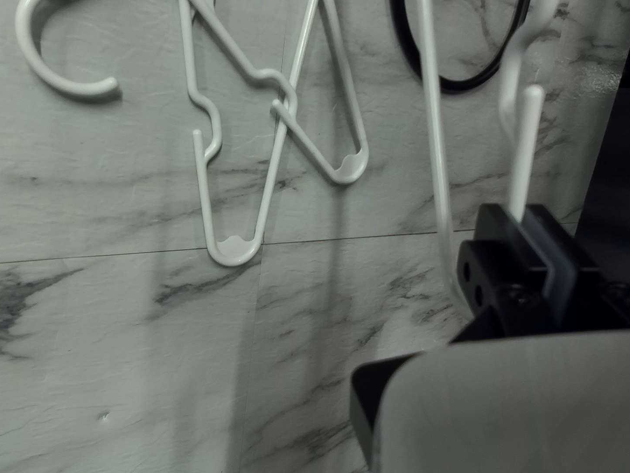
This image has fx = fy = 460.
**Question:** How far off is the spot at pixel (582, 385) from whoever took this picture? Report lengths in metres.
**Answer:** Approximately 0.07 m

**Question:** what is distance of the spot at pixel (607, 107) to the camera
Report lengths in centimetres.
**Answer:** Approximately 56 cm

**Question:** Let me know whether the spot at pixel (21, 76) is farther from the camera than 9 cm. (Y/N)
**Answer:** Y

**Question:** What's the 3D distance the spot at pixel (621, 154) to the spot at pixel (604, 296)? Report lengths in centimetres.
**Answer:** Approximately 66 cm

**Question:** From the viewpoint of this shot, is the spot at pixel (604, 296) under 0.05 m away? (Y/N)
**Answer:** N

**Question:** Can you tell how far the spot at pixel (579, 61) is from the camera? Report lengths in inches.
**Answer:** Approximately 19 in

